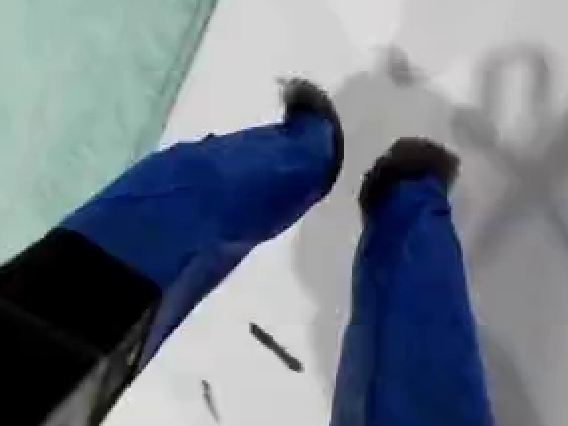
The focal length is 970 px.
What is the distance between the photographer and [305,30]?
216 millimetres

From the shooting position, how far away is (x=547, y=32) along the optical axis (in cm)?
17.9

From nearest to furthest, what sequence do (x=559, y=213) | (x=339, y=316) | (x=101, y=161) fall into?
1. (x=559, y=213)
2. (x=339, y=316)
3. (x=101, y=161)

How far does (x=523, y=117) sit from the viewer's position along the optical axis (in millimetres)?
184

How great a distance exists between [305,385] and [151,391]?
5.6cm

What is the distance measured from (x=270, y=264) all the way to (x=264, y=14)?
0.190ft

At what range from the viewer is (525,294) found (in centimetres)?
18.7

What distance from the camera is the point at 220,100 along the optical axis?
0.772 ft

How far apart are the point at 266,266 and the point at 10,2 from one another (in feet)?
0.35

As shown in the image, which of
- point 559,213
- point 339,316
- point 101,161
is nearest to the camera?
point 559,213

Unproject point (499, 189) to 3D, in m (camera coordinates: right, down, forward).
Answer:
(0.042, -0.005, 0.189)

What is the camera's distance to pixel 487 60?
18.8 cm

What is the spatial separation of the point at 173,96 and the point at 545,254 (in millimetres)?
104

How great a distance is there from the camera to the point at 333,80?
0.698 feet

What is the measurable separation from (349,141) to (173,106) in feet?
0.18

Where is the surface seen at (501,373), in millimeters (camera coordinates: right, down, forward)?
(44, 33, 193)

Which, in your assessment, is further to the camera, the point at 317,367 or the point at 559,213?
the point at 317,367

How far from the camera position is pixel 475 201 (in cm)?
19.3

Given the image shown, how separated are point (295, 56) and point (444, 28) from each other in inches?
1.53

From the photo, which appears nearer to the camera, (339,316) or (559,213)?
(559,213)

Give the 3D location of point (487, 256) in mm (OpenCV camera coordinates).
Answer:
(41, 9, 192)

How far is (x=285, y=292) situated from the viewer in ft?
0.75
